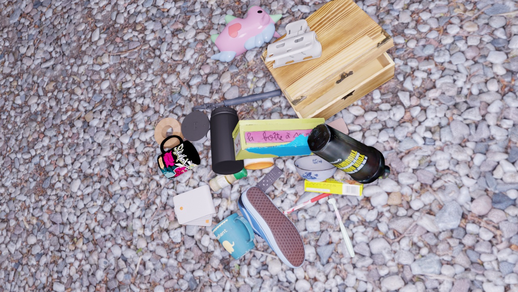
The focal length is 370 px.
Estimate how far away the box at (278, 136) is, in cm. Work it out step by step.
Edges: (234, 128), (324, 122)
Real span parallel to the image plane ≈ 23.1 cm
Span in the image = √((324 - 234)² + (128 - 122)²) = 90 px
Depth = focal length · real span / span in the image = 370 · 23.1 / 90 = 95.0 cm
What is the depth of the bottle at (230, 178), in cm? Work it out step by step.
Edges: (209, 187), (245, 169)
Real span parallel to the image plane ≈ 11.5 cm
Span in the image = √((245 - 209)² + (187 - 169)²) = 40 px
Depth = focal length · real span / span in the image = 370 · 11.5 / 40 = 106.4 cm
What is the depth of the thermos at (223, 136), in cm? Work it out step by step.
Edges: (223, 106), (228, 174)
Real span parallel to the image plane ≈ 19.3 cm
Span in the image = √((228 - 223)² + (174 - 106)²) = 68 px
Depth = focal length · real span / span in the image = 370 · 19.3 / 68 = 105.0 cm
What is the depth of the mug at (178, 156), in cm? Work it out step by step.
Edges: (158, 167), (195, 147)
Real span parallel to the image plane ≈ 12.5 cm
Span in the image = √((195 - 158)² + (167 - 147)²) = 42 px
Depth = focal length · real span / span in the image = 370 · 12.5 / 42 = 110.1 cm
